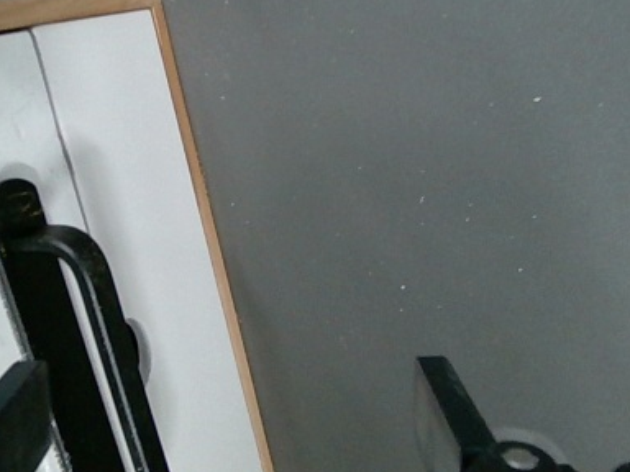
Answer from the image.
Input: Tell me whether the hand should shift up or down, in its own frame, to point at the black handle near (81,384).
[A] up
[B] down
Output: [B]
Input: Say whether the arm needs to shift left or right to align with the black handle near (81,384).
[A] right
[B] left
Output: [B]
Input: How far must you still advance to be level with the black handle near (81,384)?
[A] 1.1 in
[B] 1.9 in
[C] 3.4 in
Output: [C]
